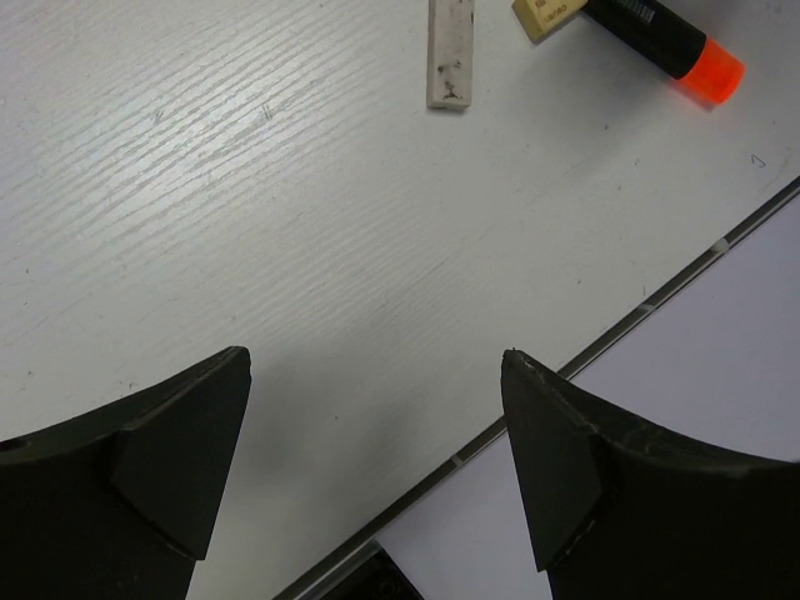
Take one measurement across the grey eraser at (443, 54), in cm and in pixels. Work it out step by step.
Real size ~ 2.3 cm
Endpoints: (428, 54), (472, 55)
Size in the image = sqrt((472 - 428)**2 + (55 - 54)**2) = 44 px
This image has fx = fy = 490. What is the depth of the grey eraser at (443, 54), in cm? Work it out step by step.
Depth = focal length * real size / size in the image = 490 * 2.3 / 44 = 25.6 cm
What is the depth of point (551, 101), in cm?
26.8
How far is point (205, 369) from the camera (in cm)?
12.3
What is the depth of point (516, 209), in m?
0.269
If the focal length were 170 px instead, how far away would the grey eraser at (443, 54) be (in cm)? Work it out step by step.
Depth = focal length * real size / size in the image = 170 * 2.3 / 44 = 8.9 cm
